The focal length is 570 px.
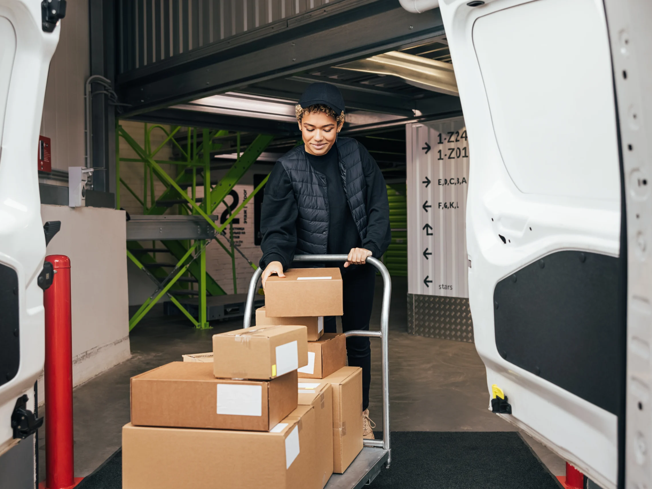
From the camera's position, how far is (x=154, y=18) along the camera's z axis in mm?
5166

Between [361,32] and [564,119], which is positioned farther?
[361,32]

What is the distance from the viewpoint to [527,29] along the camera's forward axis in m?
1.28

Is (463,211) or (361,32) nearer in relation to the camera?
(361,32)

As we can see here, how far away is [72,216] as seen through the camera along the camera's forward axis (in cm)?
451

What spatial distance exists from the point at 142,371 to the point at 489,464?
3.22 meters

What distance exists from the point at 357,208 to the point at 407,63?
2.57m

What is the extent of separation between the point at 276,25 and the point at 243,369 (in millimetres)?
2967

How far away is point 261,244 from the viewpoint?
7.98 feet

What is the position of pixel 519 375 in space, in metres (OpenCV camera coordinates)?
(0.48, 0.32, 1.41)

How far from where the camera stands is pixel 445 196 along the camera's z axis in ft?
19.8

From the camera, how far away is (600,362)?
1.10m

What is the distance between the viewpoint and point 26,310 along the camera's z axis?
1406 millimetres

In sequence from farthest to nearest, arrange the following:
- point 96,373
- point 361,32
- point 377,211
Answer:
point 96,373, point 361,32, point 377,211

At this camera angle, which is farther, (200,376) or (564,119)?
(200,376)

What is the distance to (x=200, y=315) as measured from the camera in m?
6.97

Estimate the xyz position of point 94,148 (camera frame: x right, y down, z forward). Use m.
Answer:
(-2.15, -0.90, 5.40)

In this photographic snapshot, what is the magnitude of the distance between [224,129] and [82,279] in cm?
288

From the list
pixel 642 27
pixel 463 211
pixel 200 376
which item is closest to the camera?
pixel 642 27

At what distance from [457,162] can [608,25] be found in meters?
5.09

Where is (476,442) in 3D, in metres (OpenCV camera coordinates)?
(0.87, 1.14, 3.29)

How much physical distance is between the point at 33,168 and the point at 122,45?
4540mm

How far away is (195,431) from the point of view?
1.68 meters
